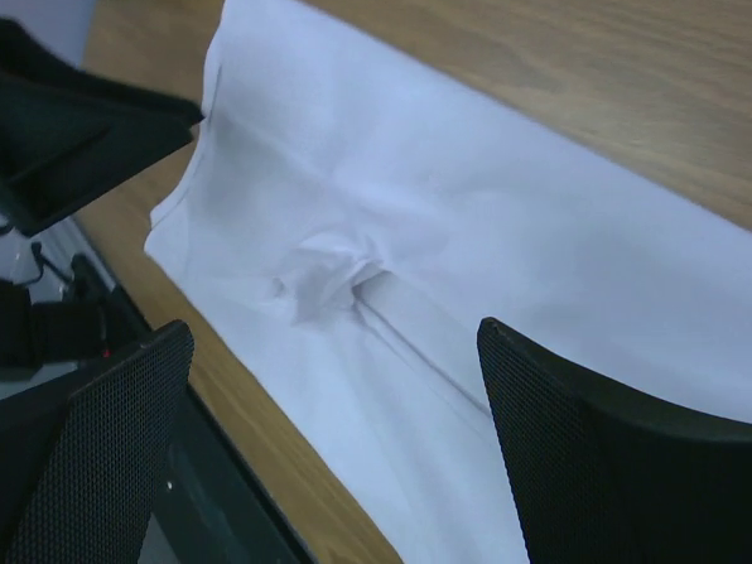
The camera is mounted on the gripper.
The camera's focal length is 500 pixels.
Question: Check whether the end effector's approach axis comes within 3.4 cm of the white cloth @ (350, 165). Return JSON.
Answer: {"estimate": false}

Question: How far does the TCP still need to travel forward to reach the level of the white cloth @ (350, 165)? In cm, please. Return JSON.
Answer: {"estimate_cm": 16}

